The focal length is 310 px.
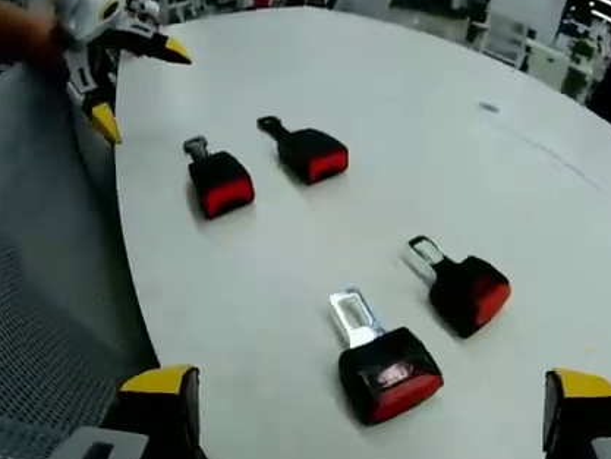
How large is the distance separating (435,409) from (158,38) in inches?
19.95

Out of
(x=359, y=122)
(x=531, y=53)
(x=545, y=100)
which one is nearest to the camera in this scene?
(x=359, y=122)

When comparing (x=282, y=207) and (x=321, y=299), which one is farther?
(x=282, y=207)

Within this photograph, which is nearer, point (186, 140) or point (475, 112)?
point (186, 140)

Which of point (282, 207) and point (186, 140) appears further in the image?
point (186, 140)

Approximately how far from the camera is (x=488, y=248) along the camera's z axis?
0.268 meters

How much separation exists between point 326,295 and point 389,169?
0.184 meters

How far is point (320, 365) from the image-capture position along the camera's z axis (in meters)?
0.194

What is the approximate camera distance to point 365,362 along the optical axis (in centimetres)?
17.3

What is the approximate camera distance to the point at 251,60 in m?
0.625

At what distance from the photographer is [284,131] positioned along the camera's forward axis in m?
0.377

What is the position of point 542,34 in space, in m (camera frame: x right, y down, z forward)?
(3.234, -2.838, 2.791)

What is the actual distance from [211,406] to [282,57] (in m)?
0.696

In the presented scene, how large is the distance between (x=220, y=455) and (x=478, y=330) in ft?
0.671

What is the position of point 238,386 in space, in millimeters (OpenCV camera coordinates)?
(-47, 101, 182)

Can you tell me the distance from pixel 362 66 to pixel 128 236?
1.972 feet

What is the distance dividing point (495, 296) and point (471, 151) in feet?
0.892

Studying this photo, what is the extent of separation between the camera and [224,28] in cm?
94.1

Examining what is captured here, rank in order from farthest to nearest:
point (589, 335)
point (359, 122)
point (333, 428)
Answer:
1. point (359, 122)
2. point (589, 335)
3. point (333, 428)

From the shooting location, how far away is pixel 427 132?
42.0cm

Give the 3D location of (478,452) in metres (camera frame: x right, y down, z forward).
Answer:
(0.106, 0.152, 0.143)

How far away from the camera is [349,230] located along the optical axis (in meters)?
0.278

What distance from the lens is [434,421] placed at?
0.163m
